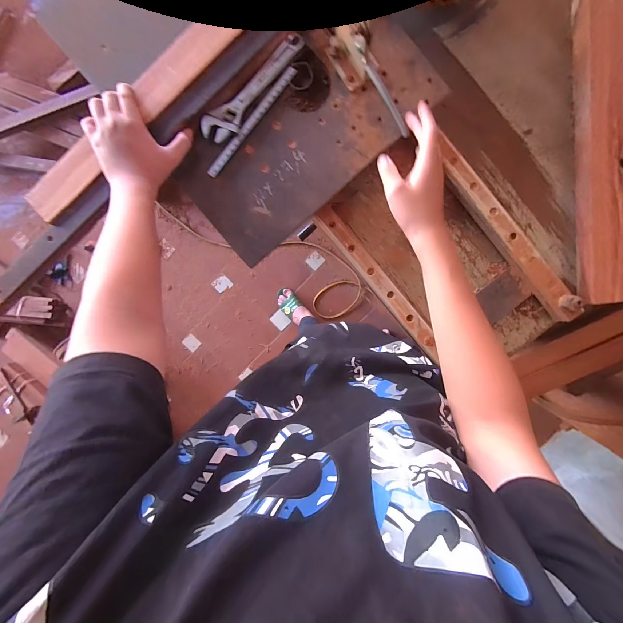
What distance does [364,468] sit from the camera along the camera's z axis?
0.21 metres

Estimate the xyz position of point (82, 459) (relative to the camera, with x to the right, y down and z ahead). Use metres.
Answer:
(-0.145, 0.094, 0.184)

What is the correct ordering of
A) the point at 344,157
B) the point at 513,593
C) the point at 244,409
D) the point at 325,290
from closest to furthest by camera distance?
1. the point at 513,593
2. the point at 244,409
3. the point at 344,157
4. the point at 325,290

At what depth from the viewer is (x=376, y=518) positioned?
7.53 inches

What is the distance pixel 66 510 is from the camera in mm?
165

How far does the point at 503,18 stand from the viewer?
472mm

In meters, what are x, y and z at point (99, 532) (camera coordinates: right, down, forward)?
(-0.116, 0.120, 0.159)

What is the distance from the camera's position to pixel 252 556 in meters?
0.16

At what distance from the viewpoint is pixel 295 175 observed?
44.9 centimetres

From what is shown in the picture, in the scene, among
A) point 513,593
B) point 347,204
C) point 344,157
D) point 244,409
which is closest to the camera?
point 513,593

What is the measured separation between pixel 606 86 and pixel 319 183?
45.5cm

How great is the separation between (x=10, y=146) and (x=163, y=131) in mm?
1573

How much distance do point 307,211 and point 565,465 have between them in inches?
57.70

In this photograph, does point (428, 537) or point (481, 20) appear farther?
point (481, 20)

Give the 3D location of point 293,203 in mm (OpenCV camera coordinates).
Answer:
(-28, -167, 451)

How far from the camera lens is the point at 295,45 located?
17.00 inches

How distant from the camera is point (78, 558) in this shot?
149 mm

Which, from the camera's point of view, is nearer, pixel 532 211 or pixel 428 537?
pixel 428 537

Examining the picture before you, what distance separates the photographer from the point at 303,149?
1.464 ft

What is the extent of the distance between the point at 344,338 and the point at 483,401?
17.1 cm

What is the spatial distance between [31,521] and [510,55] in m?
0.78

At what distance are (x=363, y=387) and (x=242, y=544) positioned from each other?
196 mm

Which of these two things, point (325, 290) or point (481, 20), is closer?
point (481, 20)
